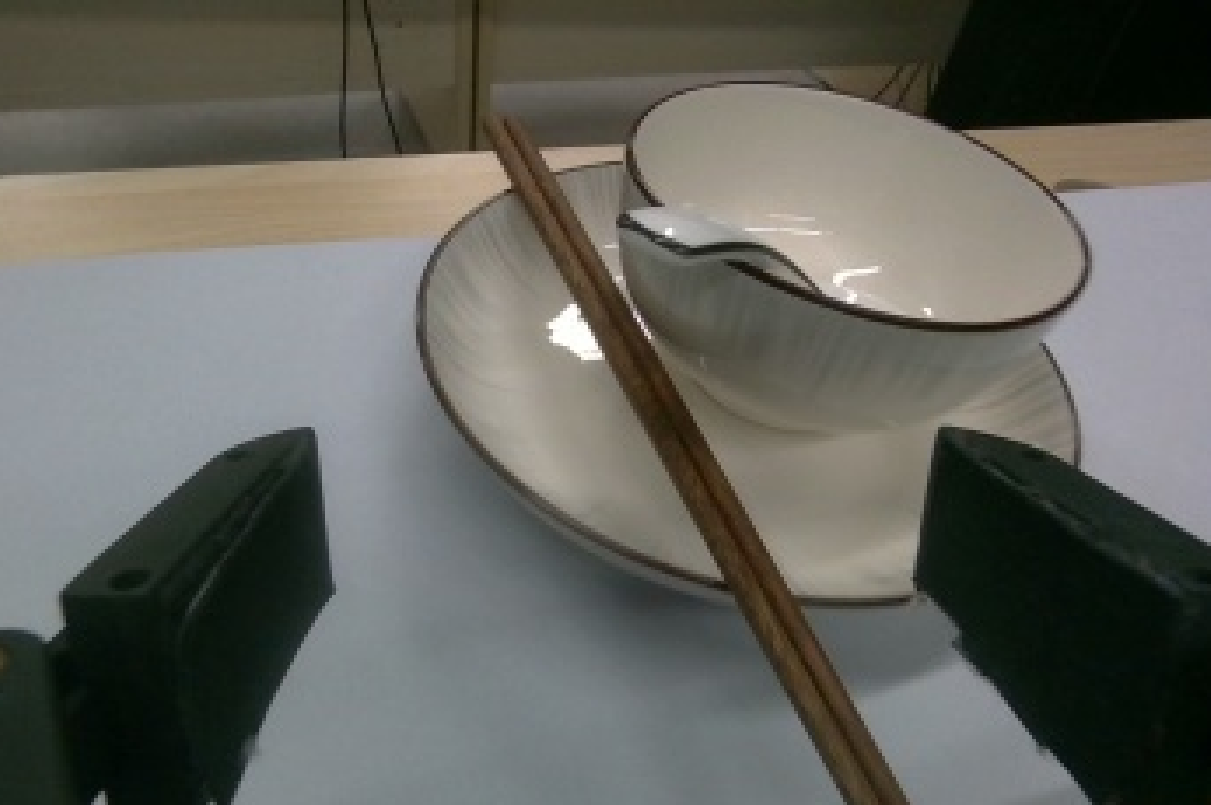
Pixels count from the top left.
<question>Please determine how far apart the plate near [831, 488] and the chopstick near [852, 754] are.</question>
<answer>0.09 m</answer>
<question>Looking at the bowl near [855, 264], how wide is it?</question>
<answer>0.11 m</answer>
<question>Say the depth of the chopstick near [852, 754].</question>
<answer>0.13 m</answer>
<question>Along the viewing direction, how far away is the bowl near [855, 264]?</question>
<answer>0.23 m</answer>
